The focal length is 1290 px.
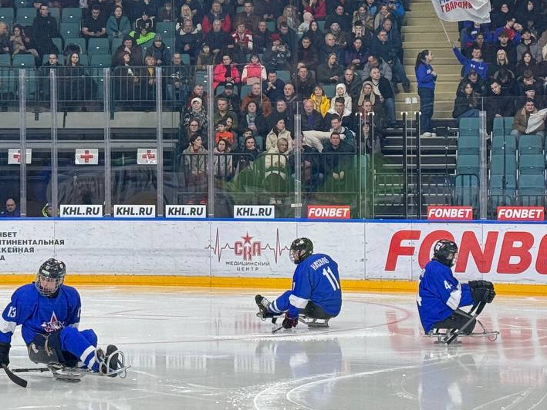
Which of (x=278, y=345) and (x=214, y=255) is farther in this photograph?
(x=214, y=255)

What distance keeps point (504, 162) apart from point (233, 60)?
6.26 meters

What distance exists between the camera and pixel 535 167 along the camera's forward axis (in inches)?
727

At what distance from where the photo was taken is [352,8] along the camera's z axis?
23.9 meters

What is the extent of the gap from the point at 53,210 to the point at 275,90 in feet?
13.2

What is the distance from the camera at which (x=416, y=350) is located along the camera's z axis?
1294 cm

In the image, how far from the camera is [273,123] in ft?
64.7

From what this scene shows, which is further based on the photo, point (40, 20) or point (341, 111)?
point (40, 20)

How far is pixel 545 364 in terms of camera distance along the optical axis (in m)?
11.9

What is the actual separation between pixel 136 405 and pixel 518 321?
6.95 metres

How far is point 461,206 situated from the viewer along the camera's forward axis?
750 inches

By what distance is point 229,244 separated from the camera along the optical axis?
20397 millimetres

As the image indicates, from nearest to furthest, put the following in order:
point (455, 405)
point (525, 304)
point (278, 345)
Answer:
point (455, 405), point (278, 345), point (525, 304)

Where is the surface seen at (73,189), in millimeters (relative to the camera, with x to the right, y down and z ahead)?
(-3182, -240, 20582)

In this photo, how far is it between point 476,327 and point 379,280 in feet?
15.7

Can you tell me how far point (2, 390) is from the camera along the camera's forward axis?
10461 mm

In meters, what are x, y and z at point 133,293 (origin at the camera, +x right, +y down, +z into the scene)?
(-2.10, 1.32, 19.38)

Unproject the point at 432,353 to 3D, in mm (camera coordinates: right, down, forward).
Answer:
(1545, 1442, 12676)

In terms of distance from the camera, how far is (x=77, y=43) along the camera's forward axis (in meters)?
23.5

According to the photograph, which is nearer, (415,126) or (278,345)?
(278,345)

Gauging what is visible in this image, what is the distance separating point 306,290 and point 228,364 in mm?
2541

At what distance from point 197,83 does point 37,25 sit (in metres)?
4.88

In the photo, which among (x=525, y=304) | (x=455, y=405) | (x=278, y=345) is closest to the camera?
(x=455, y=405)
